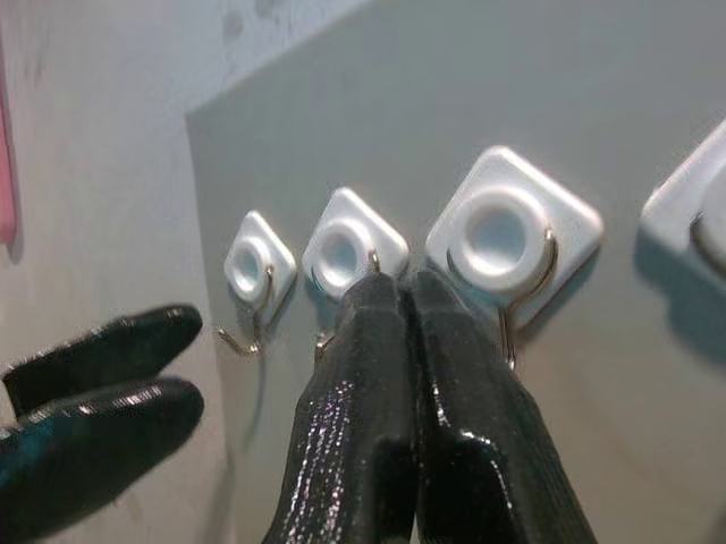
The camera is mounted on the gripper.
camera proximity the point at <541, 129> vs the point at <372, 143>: point at <541, 129>
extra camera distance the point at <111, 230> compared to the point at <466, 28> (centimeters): 19.1
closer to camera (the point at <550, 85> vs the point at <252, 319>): point at <550, 85>
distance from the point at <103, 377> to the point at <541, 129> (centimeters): 19.1
